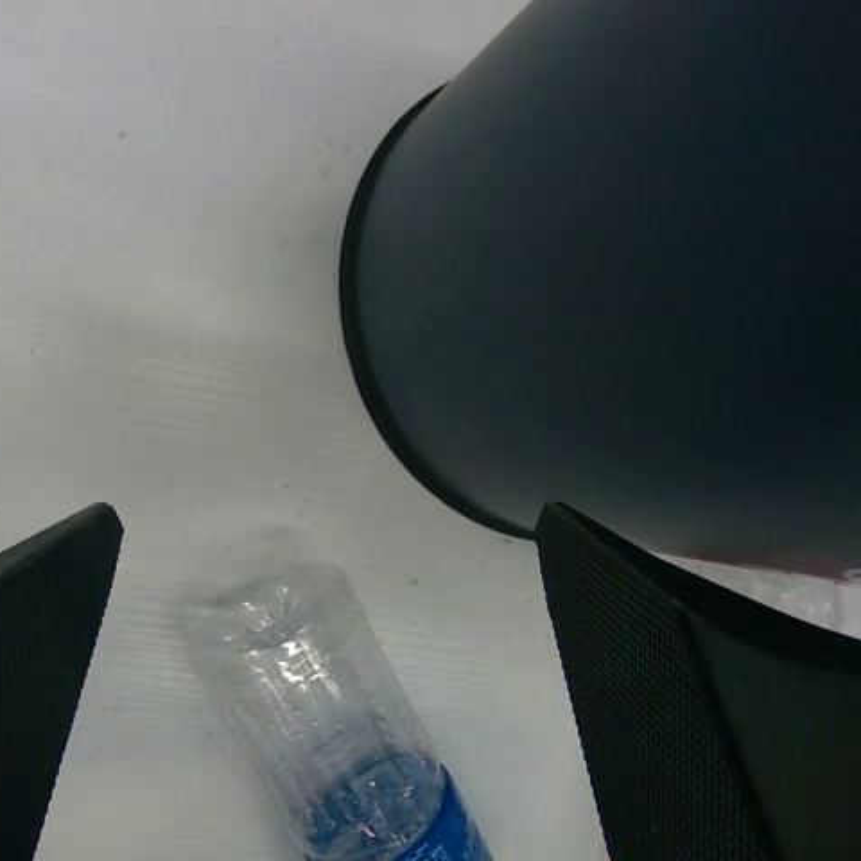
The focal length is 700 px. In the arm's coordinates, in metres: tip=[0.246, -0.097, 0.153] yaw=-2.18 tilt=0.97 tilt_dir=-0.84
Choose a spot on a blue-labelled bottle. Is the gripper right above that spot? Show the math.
Blue-labelled bottle: at (311, 691)
Where the gripper would land: (216, 524)
Gap right in the image ~ 0.043 m
Gap up in the image ~ -0.072 m
Image right, in the arm's axes = (cos(yaw), sin(yaw)) = (cos(-2.18), sin(-2.18)) = (-0.572, -0.820)
Image up, in the arm's axes = (-sin(yaw), cos(yaw)) = (0.820, -0.572)
Move = gap right * image right + gap up * image up = 0.043 * (-0.572, -0.820) + (-0.072) * (0.820, -0.572) = (-0.084, 0.006) m
New position = tip + move = (0.246, -0.097) + (-0.084, 0.006) = (0.162, -0.091) m
Distance to move = sqrt((-0.084)**2 + 0.006**2) = 0.084 m
Lined up (within 0.02 m)? 0.084 >= 0.02, so no
